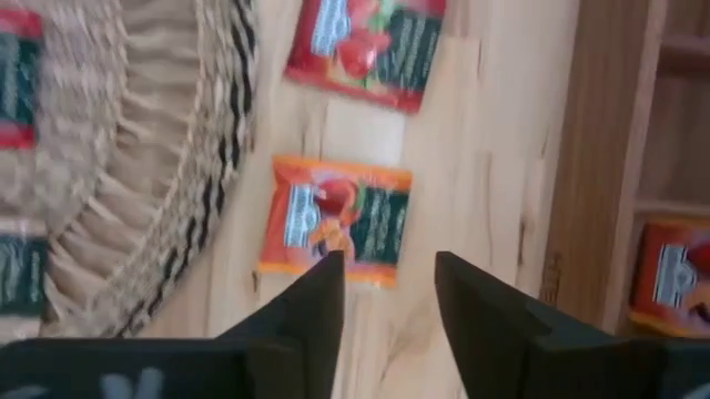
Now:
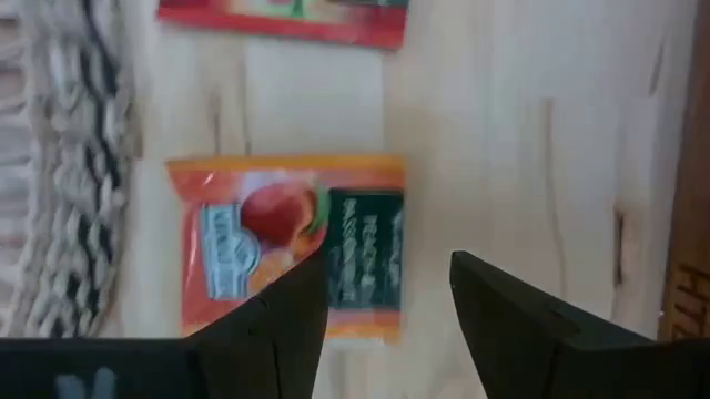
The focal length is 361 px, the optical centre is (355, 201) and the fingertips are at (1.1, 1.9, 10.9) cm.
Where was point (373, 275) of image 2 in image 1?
[384, 243]
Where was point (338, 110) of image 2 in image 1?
[377, 142]
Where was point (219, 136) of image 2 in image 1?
[304, 147]
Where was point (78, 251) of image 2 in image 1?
[200, 205]
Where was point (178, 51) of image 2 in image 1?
[290, 94]
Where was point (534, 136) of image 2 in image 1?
[481, 172]
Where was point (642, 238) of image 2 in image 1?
[534, 239]
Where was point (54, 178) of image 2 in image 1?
[197, 156]
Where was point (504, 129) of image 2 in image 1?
[466, 166]
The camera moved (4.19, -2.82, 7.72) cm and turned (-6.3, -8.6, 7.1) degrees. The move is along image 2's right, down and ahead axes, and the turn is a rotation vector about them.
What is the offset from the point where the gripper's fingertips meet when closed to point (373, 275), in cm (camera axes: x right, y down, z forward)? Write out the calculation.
In image 1: (384, 243)
Lens distortion: small
Without the rotation = (384, 243) rotated by (6.3, 8.6, -7.1) degrees = (442, 196)
Disparity in y = 196 − 275 = -79 px
Pixels from centre = 196 − 201 = -5 px
Depth = (focal length × move down − pixels from centre × move ahead) / disparity = (361 × (-2.82) − (-5) × 7.72) / (-79) = (-1018.02 − (-38.6)) / (-79) = -979.42 / (-79) = 12.4 cm
Right of the camera = (x − centre x) × depth / focal length = (373 − 355) × 12.4 / 361 = 0.6 cm
Down from the camera = (y − centre y) × depth / focal length = (275 − 201) × 12.4 / 361 = 2.5 cm
From the fingertips = (right, down, depth) − fingertips = (0.6, 2.5, 12.4) − (1.1, 1.9, 10.9) = (-0.5, 0.6, 1.5) cm
Between the fingers? maybe
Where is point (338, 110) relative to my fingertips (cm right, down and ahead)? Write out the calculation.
In image 1: (377, 142)
Lens distortion: small
Without the rotation = (377, 142) rotated by (6.3, 8.6, -7.1) degrees = (423, 93)
Disparity in x = 423 − 338 = 85 px
Pixels from centre = 423 − 355 = 68 px
Depth = (focal length × move right − pixels from centre × move ahead) / disparity = (361 × 4.19 − 68 × 7.72) / 85 = (1512.59 − 524.96) / 85 = 987.63 / 85 = 11.6 cm
Right of the camera = (x − centre x) × depth / focal length = (338 − 355) × 11.6 / 361 = -0.5 cm
Down from the camera = (y − centre y) × depth / focal length = (110 − 201) × 11.6 / 361 = -2.9 cm
From the fingertips = (right, down, depth) − fingertips = (-0.5, -2.9, 11.6) − (1.1, 1.9, 10.9) = (-1.6, -4.8, 0.7) cm
Between the fingers? no
